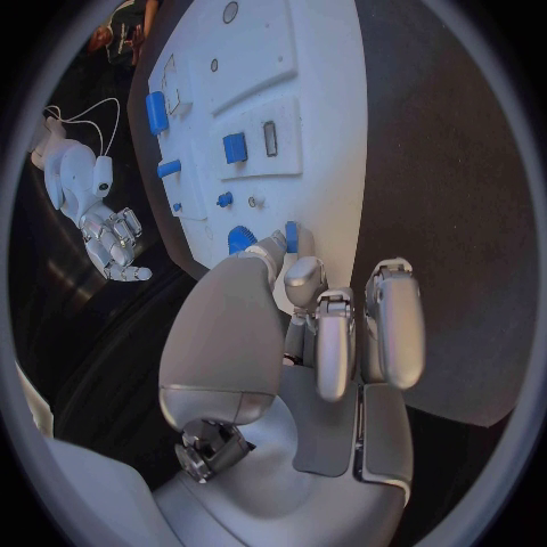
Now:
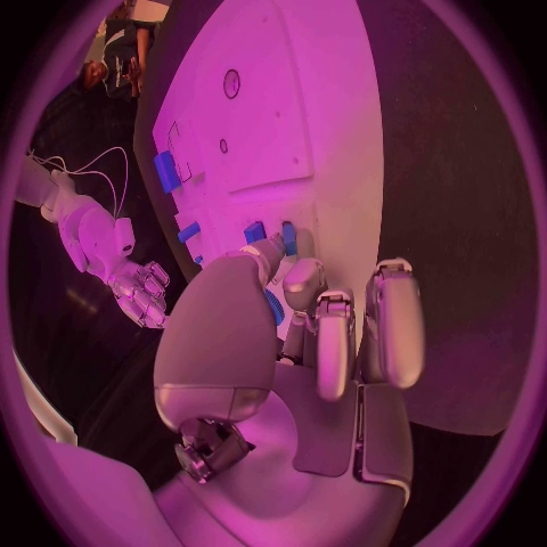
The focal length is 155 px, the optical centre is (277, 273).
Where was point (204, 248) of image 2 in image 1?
[184, 194]
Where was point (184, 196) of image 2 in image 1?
[169, 139]
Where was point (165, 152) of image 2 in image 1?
[158, 92]
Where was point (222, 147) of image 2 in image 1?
[213, 67]
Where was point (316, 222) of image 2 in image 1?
[299, 120]
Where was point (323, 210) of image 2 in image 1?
[307, 106]
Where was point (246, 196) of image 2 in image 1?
[230, 114]
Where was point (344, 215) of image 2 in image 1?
[329, 109]
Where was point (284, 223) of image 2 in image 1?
[265, 126]
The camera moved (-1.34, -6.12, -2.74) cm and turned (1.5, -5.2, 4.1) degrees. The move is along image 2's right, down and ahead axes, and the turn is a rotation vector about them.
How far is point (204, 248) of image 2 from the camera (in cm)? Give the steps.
Match in image 1: (184, 194)
Lens distortion: too large to triangulate
Depth by eye ≈ 28.3 cm
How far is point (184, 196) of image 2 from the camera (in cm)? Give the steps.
Match in image 1: (169, 139)
Lens distortion: too large to triangulate
Depth by eye ≈ 25.7 cm
